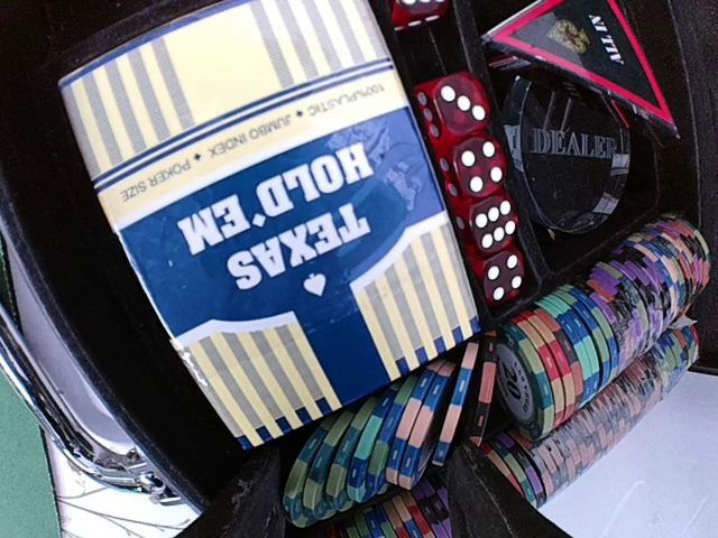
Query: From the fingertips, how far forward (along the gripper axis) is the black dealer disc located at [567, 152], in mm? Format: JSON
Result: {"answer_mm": 49}
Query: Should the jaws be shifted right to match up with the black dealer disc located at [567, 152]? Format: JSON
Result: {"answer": true}
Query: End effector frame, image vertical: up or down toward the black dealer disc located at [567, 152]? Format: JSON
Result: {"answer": "up"}
